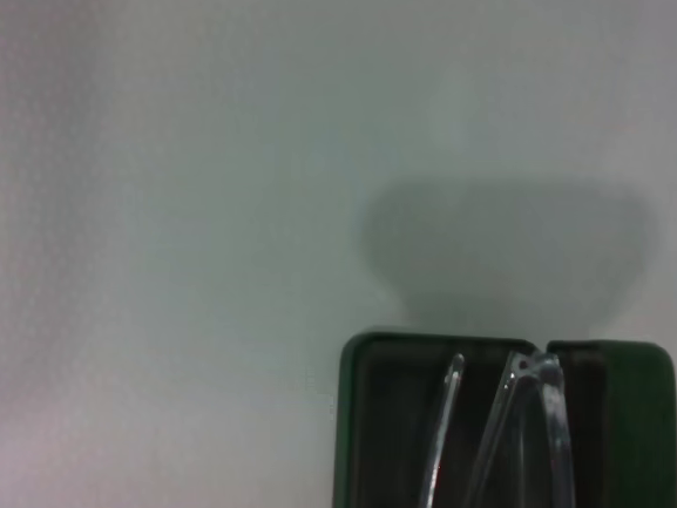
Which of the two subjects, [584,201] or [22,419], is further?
[584,201]

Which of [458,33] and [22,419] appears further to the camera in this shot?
[458,33]

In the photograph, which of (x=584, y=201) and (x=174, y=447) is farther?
(x=584, y=201)

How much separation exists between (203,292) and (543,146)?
0.135 metres

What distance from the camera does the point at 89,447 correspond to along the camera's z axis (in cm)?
21.3

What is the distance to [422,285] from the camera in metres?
0.245

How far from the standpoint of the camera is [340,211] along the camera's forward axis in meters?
0.242

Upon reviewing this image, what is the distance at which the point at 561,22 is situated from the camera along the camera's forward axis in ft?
0.888

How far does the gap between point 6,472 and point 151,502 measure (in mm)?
42

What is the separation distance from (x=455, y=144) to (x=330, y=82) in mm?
50

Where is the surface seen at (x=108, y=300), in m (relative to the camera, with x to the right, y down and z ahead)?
(-0.071, 0.014, 0.221)

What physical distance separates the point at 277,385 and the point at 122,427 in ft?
0.160

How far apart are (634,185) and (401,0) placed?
111mm

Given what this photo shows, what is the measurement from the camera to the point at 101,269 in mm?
222

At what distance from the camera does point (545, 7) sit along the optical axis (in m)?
0.271

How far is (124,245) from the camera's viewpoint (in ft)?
0.736

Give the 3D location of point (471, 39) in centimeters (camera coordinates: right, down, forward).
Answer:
(4.9, -7.9, 26.3)

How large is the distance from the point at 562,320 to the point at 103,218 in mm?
161

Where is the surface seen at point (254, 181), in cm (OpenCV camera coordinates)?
(-2.8, -2.4, 23.7)

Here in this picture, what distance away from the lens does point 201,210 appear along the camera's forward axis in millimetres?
232

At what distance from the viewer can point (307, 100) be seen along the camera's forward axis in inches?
9.64
